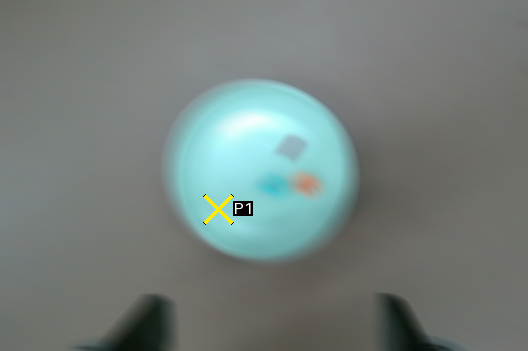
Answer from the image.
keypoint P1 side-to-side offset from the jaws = Left by 0.085 m
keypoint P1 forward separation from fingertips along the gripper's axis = 0.255 m
